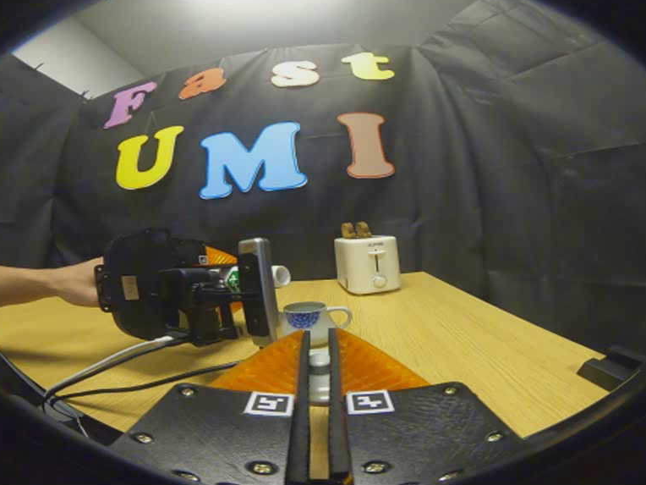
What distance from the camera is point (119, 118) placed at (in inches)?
29.02

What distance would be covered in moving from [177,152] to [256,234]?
0.490m

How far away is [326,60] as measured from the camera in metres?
0.773

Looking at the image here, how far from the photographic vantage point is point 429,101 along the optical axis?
0.755m

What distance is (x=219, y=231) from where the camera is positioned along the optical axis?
0.790 meters

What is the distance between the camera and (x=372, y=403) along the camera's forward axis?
0.064 metres

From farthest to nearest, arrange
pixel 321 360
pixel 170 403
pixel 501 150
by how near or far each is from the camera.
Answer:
pixel 501 150, pixel 321 360, pixel 170 403

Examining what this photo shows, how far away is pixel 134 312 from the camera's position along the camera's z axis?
17.0 cm

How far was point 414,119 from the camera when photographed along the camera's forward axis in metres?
0.772

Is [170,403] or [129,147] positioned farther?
[129,147]

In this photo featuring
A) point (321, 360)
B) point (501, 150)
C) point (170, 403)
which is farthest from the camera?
point (501, 150)

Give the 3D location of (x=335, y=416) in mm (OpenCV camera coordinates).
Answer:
(6, 64, 64)

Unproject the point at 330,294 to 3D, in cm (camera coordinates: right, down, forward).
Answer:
(1.8, 13.9, 60.4)

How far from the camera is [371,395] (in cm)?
6.9

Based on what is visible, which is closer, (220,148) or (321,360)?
(321,360)

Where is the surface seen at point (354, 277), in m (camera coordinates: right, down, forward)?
(0.073, 0.089, 0.579)

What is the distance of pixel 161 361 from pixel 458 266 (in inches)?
33.44

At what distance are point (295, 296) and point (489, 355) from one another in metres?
0.463

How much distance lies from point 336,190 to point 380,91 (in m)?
0.491

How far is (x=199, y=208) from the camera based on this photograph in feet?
2.587

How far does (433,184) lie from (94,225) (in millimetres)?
1302

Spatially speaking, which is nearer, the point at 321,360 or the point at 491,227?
the point at 321,360

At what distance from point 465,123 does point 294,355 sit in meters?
0.979
